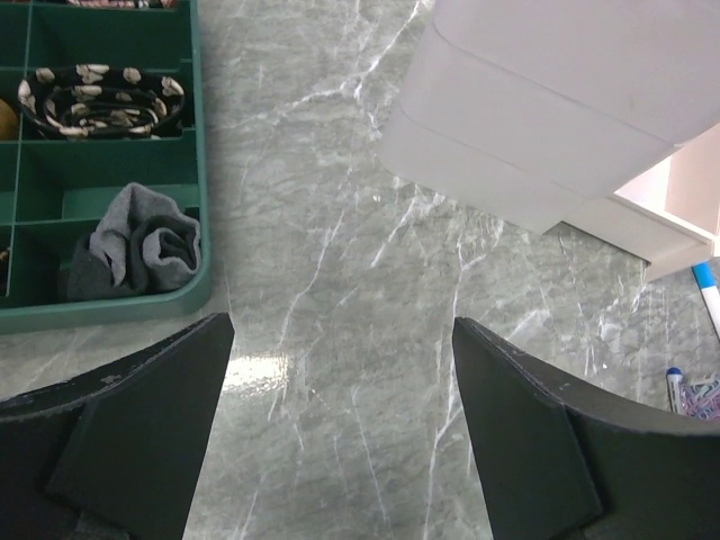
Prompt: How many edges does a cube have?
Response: Twelve edges

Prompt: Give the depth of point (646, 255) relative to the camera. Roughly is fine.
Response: Around 0.43 meters

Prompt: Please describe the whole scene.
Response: A gripper with two dark fingers is over a shiny, grey marbled surface. On the left is a green divided organizer holding a coiled patterned band and a bunched grey cloth. On the right are a large pale box-like object and, near the edge, some items that look like pens or markers.

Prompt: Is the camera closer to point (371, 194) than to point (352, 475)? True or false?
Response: False

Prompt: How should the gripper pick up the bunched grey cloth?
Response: Pinch a raised fold of the fabric from above and lift it straight up, clear of the dividers around it.

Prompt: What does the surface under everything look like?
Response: Grey marble with pale veins

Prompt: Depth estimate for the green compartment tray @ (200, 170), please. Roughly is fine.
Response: Around 0.29 meters

